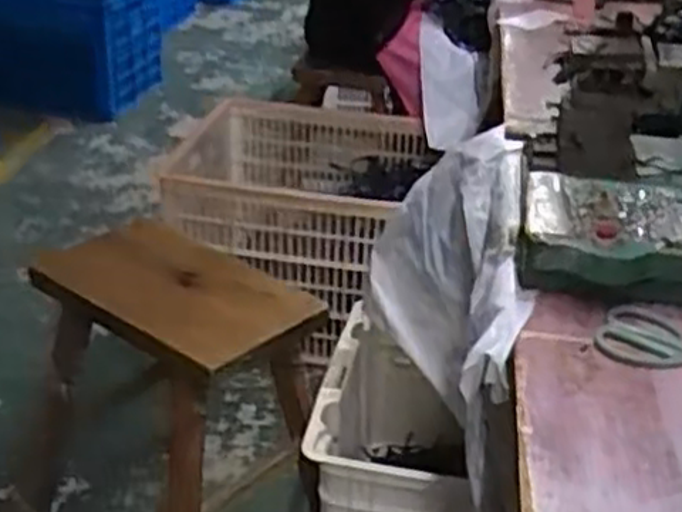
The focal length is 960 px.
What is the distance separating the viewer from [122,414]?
1.75m

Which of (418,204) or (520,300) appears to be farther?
(418,204)

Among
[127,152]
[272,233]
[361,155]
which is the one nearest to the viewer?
[272,233]

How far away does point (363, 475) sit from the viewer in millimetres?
1320

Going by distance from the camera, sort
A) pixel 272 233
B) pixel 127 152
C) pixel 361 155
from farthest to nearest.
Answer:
1. pixel 127 152
2. pixel 361 155
3. pixel 272 233

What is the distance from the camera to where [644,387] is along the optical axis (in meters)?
0.79

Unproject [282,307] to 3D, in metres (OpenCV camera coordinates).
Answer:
(-0.077, 0.068, 1.264)

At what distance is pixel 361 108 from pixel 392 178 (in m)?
0.20

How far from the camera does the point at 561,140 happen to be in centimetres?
102.1

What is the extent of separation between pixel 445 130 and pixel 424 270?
93.1 centimetres

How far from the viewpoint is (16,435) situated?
1763 millimetres

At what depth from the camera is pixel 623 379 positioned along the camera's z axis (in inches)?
31.68

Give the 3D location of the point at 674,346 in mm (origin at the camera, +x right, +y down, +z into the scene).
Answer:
(291, 79, 833)

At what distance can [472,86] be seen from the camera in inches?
82.79

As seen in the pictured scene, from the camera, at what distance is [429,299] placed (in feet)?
4.54

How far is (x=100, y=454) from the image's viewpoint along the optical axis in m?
1.79

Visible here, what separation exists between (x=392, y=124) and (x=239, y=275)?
957mm

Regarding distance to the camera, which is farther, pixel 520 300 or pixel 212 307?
pixel 212 307

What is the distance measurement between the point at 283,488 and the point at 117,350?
0.37 metres

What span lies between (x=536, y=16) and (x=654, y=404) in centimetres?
118.2

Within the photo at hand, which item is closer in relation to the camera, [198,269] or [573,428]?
[573,428]

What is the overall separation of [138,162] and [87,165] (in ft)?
0.66

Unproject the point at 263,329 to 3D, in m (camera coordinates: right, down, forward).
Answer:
(-0.099, 0.094, 1.238)
